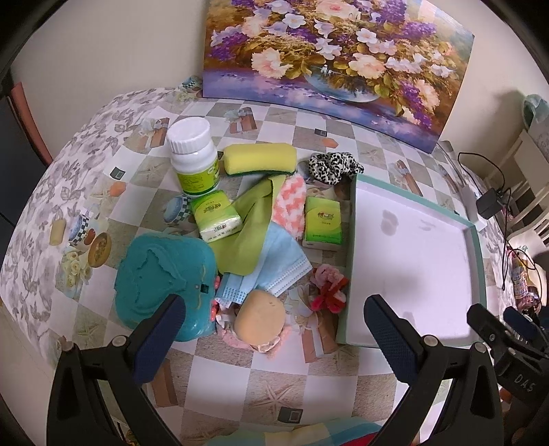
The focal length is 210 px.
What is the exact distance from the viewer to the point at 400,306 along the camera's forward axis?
228 millimetres

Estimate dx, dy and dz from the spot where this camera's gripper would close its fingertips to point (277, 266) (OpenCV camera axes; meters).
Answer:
(0.004, -0.005, 0.074)

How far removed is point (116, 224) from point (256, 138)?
0.269 m

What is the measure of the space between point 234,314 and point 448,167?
1.964 feet

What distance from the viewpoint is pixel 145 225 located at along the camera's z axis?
0.248 metres

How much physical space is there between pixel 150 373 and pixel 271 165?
253 millimetres

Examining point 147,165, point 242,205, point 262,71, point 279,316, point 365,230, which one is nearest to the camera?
point 279,316

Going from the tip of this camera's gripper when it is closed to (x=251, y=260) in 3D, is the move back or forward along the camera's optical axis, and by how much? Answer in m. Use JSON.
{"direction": "forward", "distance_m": 0.051}

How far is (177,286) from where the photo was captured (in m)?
0.136

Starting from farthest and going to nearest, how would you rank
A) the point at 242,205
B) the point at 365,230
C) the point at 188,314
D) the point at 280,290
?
the point at 365,230, the point at 242,205, the point at 280,290, the point at 188,314

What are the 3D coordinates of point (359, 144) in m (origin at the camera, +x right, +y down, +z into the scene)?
(0.170, -0.180, 0.363)

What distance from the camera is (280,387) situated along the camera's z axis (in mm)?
180

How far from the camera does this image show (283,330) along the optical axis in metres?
0.193

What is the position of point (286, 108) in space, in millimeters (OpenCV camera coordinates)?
(29, -279, 400)

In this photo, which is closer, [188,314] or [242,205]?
[188,314]

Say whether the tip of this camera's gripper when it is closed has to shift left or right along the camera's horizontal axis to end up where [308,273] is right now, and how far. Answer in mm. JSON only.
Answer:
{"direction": "right", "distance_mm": 41}

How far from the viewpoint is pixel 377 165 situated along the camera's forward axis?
341mm

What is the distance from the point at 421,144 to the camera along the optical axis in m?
0.396

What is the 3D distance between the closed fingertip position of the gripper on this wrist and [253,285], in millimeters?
49

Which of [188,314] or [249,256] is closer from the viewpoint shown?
[188,314]

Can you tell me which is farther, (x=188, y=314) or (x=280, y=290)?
(x=280, y=290)

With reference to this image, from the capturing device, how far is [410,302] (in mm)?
231

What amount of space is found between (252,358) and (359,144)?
0.398 metres

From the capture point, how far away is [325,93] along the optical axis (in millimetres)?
367

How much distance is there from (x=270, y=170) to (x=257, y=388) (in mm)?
260

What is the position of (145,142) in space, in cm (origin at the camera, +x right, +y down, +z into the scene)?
(-23.9, -17.4, 31.1)

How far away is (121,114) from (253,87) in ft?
1.161
